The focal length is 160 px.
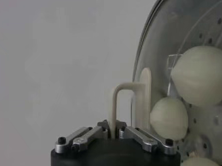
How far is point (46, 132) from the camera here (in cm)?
45.8

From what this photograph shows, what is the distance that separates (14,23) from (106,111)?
37.1 cm

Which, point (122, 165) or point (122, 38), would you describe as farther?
point (122, 38)

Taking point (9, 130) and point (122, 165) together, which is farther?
point (9, 130)

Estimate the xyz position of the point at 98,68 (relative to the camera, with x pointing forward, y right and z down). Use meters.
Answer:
(0.481, -0.036, -0.043)

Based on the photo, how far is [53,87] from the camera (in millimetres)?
464

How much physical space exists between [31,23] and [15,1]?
3.14 inches

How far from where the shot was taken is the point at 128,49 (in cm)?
49.4

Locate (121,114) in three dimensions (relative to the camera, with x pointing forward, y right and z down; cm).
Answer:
(48.4, 3.0, 9.3)

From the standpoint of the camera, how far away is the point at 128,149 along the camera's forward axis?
154mm

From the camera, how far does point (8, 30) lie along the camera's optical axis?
17.93 inches

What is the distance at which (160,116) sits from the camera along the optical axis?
0.28 m

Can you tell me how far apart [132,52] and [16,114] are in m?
0.38

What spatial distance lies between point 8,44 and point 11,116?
0.21 meters

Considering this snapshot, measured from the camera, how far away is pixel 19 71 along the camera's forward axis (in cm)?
45.5

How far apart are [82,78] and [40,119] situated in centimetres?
16.7

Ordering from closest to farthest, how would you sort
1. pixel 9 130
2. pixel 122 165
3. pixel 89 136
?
pixel 122 165 < pixel 89 136 < pixel 9 130

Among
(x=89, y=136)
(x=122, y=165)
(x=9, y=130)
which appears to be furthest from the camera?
(x=9, y=130)

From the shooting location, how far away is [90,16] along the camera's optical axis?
0.48 m

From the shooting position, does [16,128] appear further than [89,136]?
Yes

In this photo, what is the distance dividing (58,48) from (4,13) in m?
0.18

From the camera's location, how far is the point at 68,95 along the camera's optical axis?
0.47 metres

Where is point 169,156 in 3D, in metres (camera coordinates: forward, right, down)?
(0.147, 0.052, 0.066)
